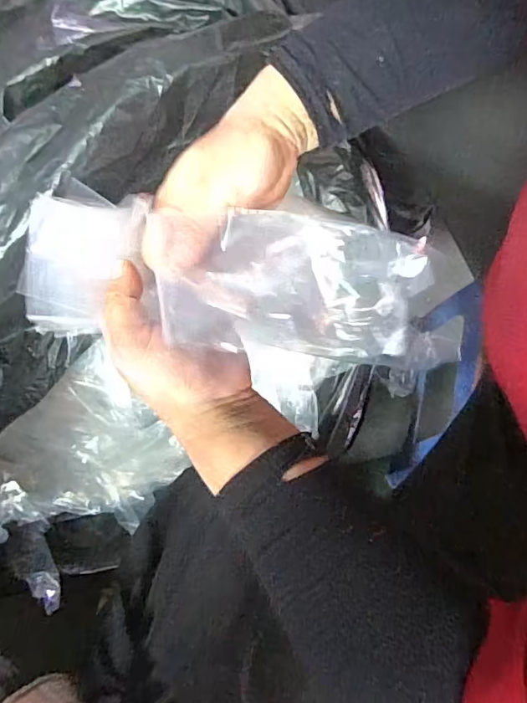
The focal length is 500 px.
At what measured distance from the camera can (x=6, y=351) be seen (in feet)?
2.122

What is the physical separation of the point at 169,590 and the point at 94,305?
28.8 centimetres

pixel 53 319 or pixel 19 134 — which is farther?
pixel 19 134

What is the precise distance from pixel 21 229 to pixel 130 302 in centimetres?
33.4

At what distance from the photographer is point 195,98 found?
1.764 feet

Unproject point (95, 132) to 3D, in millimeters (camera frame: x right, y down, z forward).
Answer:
(-171, -223, 511)

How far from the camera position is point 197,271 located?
11.62 inches

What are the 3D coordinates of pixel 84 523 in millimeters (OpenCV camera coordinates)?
(-266, 256, 744)

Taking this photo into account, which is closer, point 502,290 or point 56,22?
point 502,290

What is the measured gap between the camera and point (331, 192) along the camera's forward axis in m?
0.596

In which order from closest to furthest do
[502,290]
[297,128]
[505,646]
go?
1. [505,646]
2. [297,128]
3. [502,290]

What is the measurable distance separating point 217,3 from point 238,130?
44.8 cm

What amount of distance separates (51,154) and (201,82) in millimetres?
176

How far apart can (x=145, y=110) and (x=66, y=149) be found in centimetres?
9.1

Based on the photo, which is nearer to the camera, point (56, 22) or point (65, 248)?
point (65, 248)

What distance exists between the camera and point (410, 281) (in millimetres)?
269

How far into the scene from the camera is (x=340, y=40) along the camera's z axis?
0.293 m

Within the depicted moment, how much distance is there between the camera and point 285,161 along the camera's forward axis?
30.9 centimetres

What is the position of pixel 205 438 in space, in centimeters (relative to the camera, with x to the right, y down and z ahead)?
(-3.3, 5.0, 28.8)

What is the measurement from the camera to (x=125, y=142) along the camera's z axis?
0.536 metres

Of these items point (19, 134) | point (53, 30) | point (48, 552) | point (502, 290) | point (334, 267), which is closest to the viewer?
point (334, 267)

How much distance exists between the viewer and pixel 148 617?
0.455m

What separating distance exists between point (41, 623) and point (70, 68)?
0.702m
